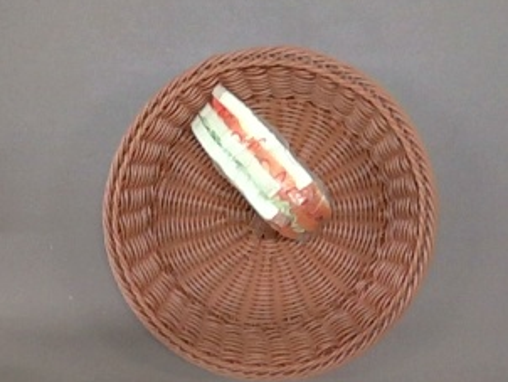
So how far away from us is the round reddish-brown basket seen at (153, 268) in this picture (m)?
Looks like 0.616 metres.
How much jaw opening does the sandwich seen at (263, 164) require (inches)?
I'd put it at 2.0 inches.
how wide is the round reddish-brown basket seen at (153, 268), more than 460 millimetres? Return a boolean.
False
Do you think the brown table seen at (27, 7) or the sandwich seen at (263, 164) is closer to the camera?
Should be the sandwich.
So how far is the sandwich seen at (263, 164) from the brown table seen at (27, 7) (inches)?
My estimate is 11.1 inches.
